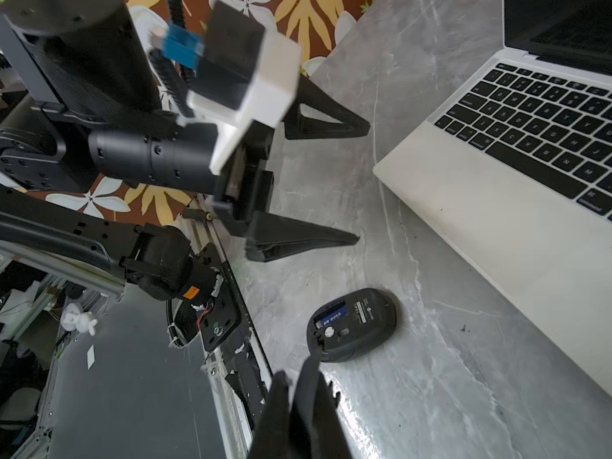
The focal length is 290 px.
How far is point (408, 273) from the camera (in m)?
0.316
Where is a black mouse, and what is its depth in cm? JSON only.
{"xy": [351, 325], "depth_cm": 29.6}
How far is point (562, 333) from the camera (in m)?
0.219
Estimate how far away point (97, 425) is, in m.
0.527
